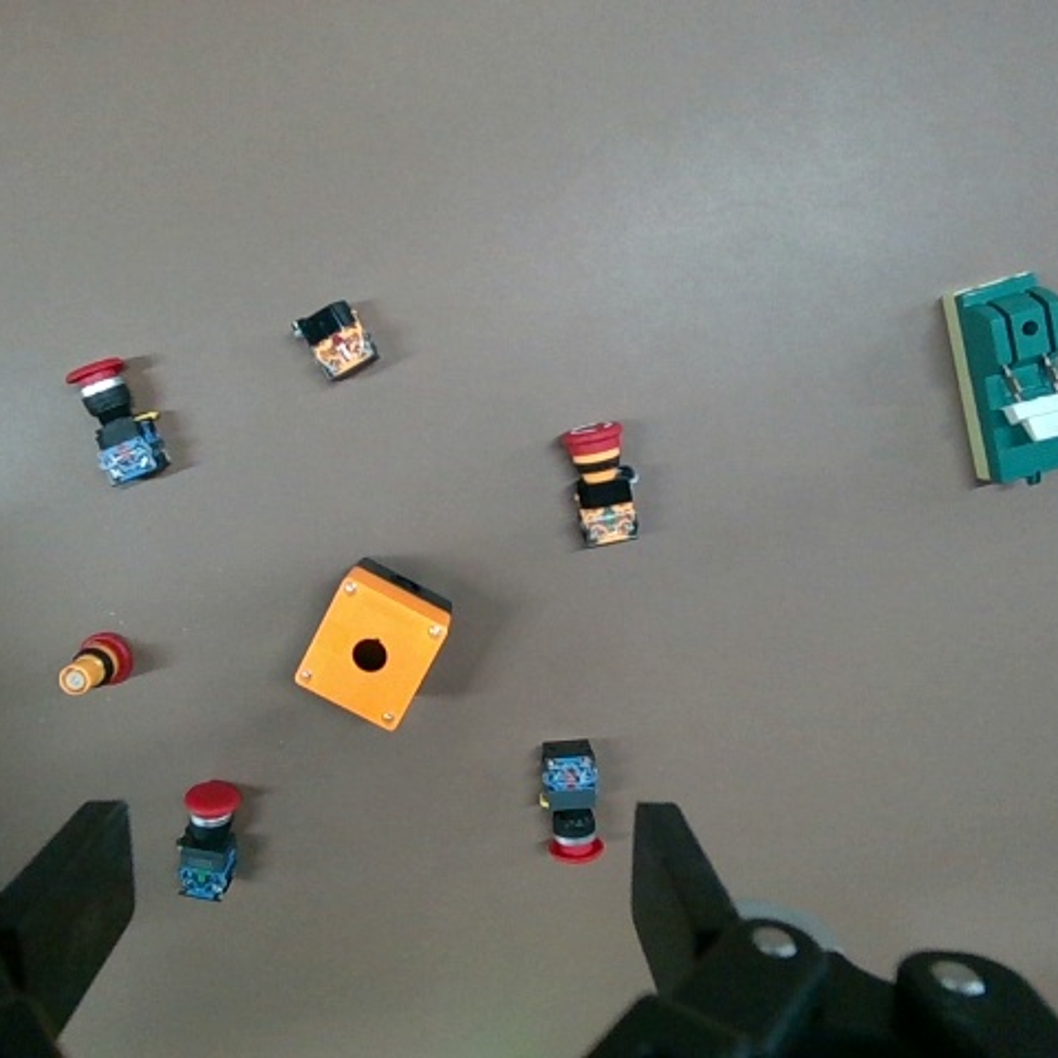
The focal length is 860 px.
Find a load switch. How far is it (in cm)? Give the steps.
Position in the image: (1017, 380)
Endpoints: (998, 280), (1035, 481)
Span in pixels = sqrt((1035 - 998)^2 + (481 - 280)^2) = 204 px
Physical span: about 12.4 cm
Distance = focal length * physical span / span in pixels = 860 * 12.4 / 204 = 52.3 cm
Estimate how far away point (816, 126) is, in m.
0.514
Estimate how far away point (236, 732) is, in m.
0.612
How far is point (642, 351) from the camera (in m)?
0.545
